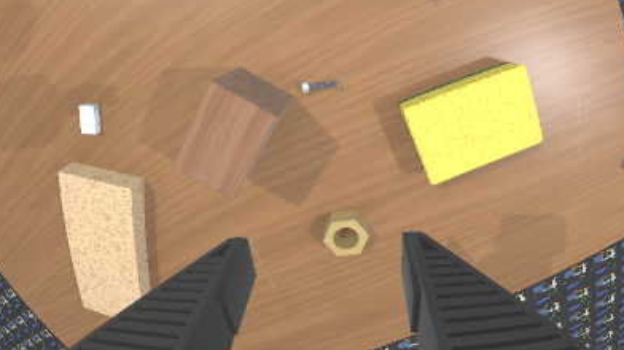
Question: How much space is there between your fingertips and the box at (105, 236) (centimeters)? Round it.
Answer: around 35 centimeters

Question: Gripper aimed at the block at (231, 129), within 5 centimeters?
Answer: no

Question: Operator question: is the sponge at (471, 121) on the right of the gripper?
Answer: yes

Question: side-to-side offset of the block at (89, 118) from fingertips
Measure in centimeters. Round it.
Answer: left 25 centimeters

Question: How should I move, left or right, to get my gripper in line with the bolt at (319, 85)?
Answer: left

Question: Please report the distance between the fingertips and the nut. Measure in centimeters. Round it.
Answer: around 27 centimeters

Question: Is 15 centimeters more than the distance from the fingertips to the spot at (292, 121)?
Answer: no

